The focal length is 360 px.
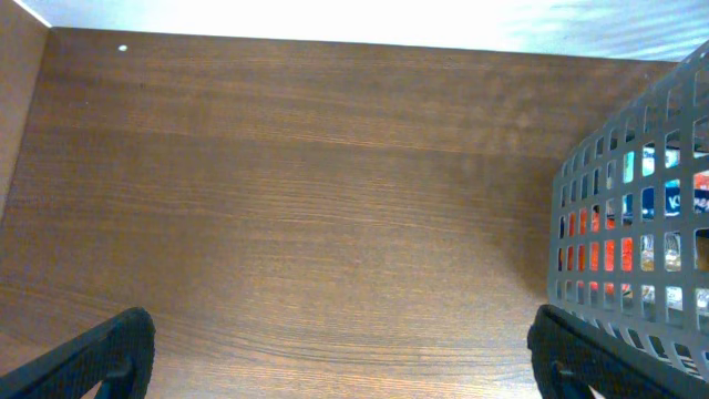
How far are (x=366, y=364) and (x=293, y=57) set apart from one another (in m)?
0.409

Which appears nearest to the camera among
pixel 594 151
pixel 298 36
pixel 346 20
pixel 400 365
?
pixel 594 151

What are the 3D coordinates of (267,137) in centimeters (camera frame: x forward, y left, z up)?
(47.4, 11.7, 8.2)

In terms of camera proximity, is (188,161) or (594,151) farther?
(188,161)

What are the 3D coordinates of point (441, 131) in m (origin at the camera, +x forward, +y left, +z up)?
(0.472, -0.111, 0.090)

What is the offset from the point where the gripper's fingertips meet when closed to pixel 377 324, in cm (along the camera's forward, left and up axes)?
(33.2, -2.6, -11.4)

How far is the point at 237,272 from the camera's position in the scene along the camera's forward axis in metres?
0.442

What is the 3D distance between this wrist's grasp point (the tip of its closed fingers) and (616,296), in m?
0.288

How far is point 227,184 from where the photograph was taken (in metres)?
0.463

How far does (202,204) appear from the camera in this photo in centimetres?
45.8

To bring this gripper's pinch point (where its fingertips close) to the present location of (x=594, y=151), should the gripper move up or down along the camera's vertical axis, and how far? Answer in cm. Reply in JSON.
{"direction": "up", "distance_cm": 8.4}

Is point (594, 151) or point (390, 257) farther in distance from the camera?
point (390, 257)

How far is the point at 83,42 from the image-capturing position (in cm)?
50.5

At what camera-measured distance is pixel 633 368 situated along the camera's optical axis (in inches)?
2.41

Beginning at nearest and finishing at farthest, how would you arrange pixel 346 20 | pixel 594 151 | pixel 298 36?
pixel 594 151 → pixel 346 20 → pixel 298 36

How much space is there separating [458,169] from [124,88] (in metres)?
0.465

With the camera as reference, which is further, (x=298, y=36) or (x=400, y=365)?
(x=298, y=36)

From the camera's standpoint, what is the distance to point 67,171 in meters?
0.469

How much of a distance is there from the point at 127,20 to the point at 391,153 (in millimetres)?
402

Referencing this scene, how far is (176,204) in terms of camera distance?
459 mm

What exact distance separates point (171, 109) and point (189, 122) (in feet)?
0.112

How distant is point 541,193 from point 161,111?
0.512 meters

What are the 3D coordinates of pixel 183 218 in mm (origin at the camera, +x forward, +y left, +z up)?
(455, 220, -24)

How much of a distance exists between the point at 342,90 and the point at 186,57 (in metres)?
0.225

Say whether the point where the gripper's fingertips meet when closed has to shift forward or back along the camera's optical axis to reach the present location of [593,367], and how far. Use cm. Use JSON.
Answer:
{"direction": "back", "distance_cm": 3.1}

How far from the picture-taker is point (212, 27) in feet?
1.600

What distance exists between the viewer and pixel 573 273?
1.202 ft
